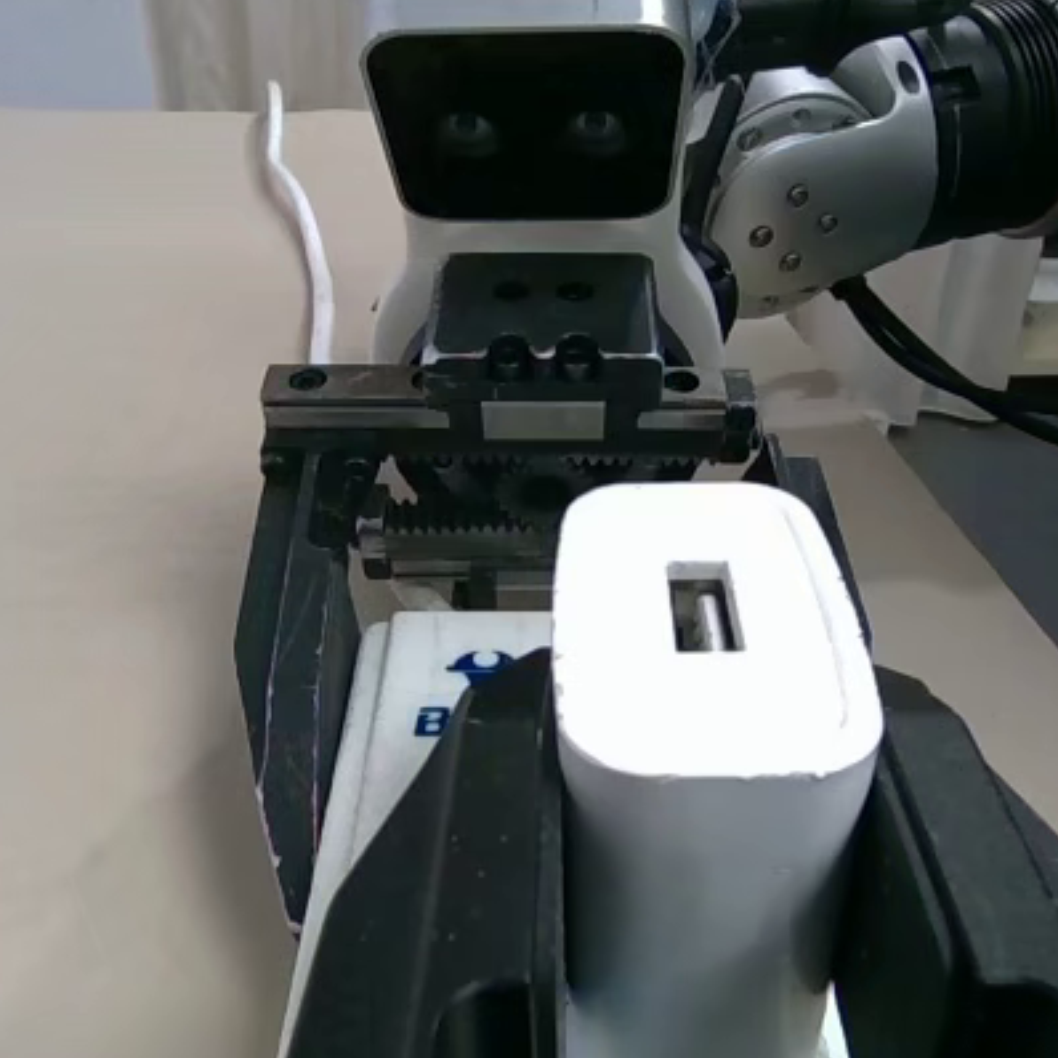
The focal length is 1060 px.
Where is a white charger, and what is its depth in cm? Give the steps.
Pixel: (705, 788)
Opposite edges: (567, 816), (862, 805)
Apparent size = sqrt((862 - 567)**2 + (816 - 805)**2) = 295 px
True size ~ 2.0 cm
Depth = focal length * true size / apparent size = 1060 * 2.0 / 295 = 7.2 cm
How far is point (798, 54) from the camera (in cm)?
16.9
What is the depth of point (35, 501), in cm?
24.7
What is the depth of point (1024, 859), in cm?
6.6
